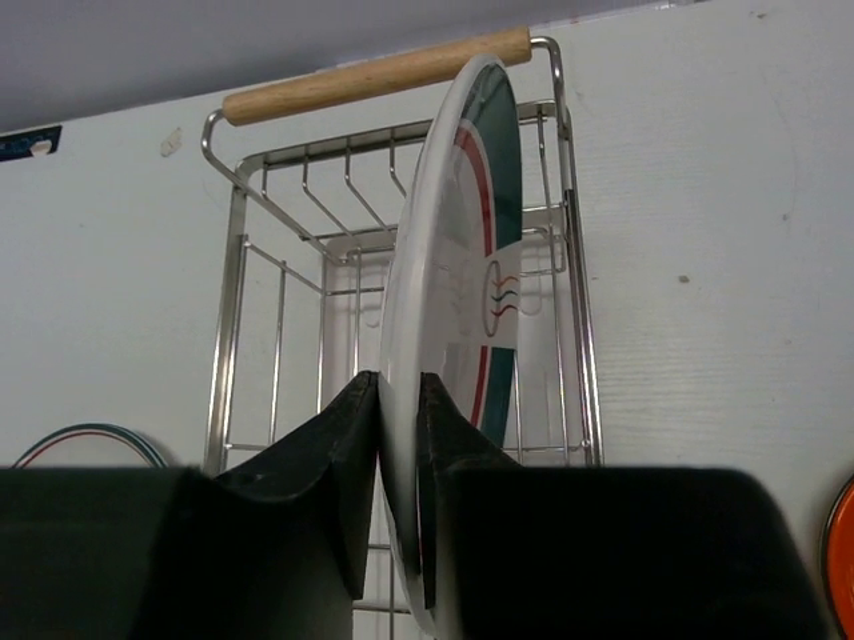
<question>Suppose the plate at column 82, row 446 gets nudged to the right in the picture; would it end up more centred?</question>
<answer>yes</answer>
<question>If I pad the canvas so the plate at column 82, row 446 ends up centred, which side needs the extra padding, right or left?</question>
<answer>left</answer>
